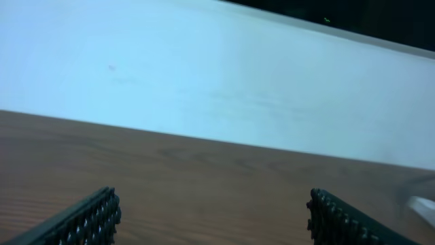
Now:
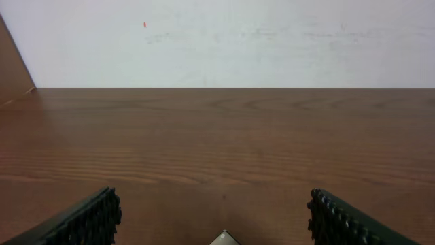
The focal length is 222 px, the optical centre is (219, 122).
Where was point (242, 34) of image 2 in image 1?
[201, 92]
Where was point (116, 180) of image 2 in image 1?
hidden
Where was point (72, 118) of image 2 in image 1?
[8, 149]
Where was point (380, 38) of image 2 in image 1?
[310, 114]
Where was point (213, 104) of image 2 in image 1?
[164, 151]
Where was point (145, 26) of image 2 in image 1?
[110, 68]
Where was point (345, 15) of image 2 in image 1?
[286, 92]
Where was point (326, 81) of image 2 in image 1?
[267, 141]
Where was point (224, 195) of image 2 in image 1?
out of view
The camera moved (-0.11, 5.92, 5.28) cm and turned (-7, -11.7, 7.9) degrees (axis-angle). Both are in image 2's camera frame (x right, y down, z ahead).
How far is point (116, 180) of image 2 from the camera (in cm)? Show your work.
Match in image 1: hidden, so can't triangulate
Estimated depth ≈ 32.9 cm
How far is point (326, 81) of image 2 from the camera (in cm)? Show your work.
Match in image 1: (267, 141)
Lens distortion: small
With the camera's turn undone = (267, 141) rotated by (7, 11.7, -7.9) degrees = (318, 104)
Parallax in y = 104 - 81 = 23 px
Pixels from centre = 104 - 122 = -18 px
Depth = (focal length × move down - pixels from centre × move ahead) / parallax = (222 × 5.92 - (-18) × 5.28) / 23 = (1314.24 - (-95.04)) / 23 = 1409.28 / 23 = 61.3 cm
